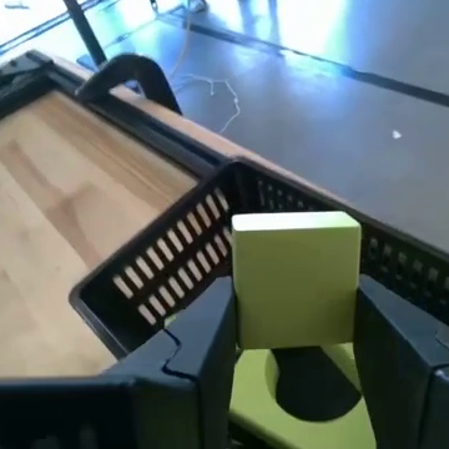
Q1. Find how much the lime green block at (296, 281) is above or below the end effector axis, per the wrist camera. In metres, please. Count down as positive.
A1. -0.009

